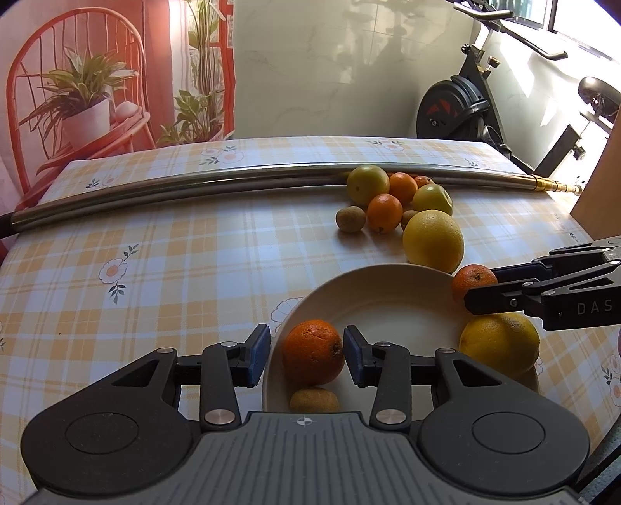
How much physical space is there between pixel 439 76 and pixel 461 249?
1.611 meters

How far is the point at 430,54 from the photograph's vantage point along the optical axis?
1.174m

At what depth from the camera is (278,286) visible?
0.775 feet

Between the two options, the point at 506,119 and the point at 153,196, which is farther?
the point at 506,119

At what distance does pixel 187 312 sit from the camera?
0.692 feet

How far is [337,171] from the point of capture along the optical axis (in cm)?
32.6

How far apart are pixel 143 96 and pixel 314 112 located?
921 mm

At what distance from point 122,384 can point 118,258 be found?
0.714ft

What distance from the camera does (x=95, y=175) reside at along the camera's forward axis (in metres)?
0.350

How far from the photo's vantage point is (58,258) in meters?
0.231

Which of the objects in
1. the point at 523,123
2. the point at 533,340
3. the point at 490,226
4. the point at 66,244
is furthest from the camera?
the point at 523,123

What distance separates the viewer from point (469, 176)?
366mm

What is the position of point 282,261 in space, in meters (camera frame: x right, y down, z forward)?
(-0.020, -0.001, 0.254)

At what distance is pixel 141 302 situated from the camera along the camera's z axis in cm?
21.1

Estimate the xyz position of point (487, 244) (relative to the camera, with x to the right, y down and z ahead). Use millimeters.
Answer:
(214, -21, 294)

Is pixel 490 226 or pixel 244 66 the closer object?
pixel 490 226

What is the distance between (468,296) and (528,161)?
4.234ft
